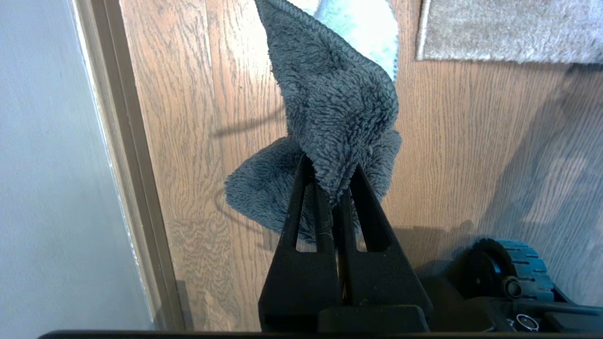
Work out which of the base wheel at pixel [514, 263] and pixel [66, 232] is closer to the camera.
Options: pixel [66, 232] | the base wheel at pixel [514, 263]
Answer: pixel [66, 232]
